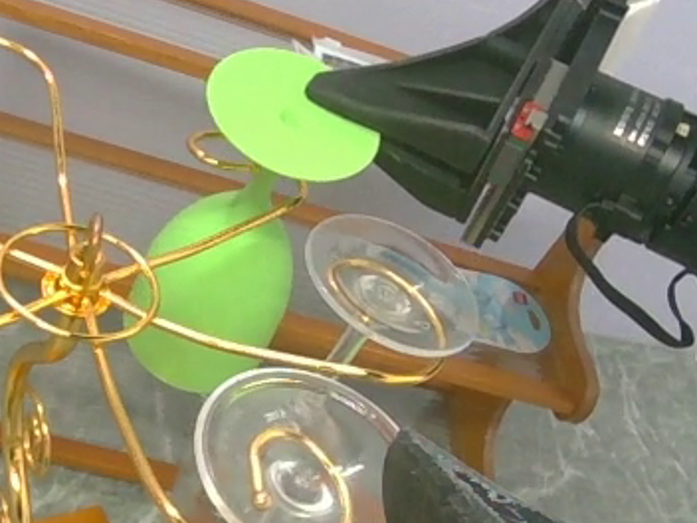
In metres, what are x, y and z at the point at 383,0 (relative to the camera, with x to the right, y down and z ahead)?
(0.022, -0.196, 0.681)

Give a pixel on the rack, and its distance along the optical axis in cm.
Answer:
(70, 278), 27.6 cm

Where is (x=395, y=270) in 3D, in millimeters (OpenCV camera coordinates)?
(16, 4, 325)

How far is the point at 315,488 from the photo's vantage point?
23.2 centimetres

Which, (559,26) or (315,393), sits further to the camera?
(559,26)

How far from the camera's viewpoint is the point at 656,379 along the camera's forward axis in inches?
38.26

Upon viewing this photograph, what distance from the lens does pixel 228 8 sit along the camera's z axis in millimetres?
542

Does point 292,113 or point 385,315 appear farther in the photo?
point 292,113

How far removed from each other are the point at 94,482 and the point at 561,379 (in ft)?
1.120

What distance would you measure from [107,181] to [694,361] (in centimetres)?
72.2

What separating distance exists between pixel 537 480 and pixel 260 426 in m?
0.592

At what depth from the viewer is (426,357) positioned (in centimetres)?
29.9

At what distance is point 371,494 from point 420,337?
3.05 inches

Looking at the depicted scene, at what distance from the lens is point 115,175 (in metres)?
0.608

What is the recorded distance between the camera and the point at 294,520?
0.722ft

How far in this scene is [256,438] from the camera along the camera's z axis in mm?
233

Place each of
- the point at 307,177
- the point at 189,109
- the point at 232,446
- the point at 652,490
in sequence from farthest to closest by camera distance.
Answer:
the point at 652,490 > the point at 189,109 > the point at 307,177 > the point at 232,446

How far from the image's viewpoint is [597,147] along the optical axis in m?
0.363
